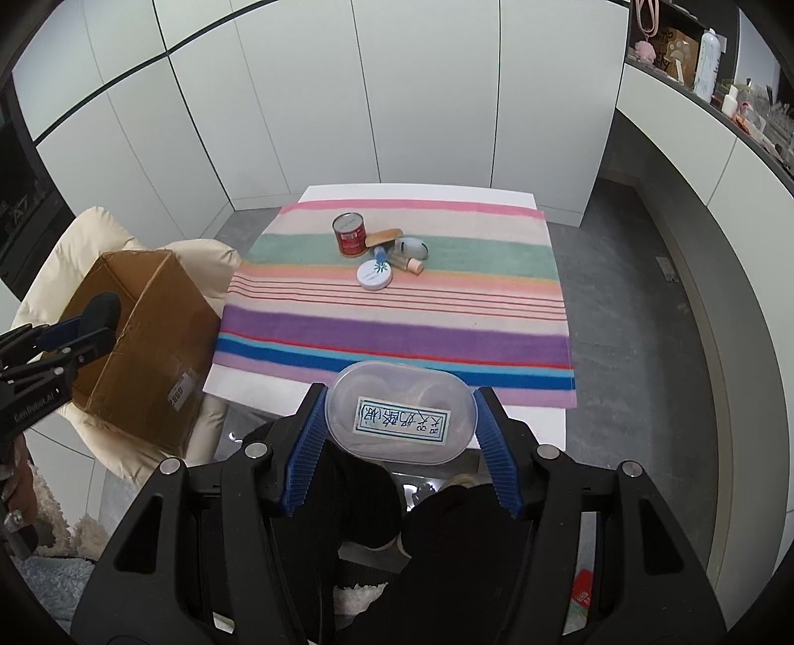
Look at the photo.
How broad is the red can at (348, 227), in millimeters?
Around 51 millimeters.
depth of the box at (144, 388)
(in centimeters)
Around 31.3 centimeters.
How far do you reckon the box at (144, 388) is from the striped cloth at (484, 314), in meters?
Around 0.519 meters.
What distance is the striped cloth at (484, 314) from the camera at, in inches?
Around 17.7 inches.
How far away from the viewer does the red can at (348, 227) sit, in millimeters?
Around 501 millimeters.
